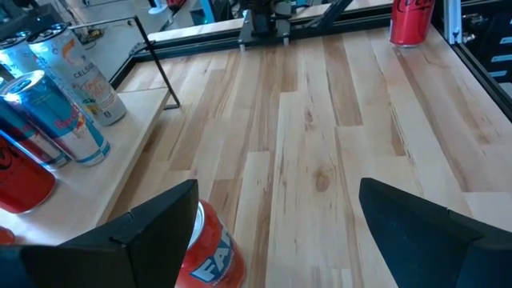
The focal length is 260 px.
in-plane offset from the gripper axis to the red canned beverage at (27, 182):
308 mm left, 102 mm down
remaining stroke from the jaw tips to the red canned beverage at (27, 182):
198 mm
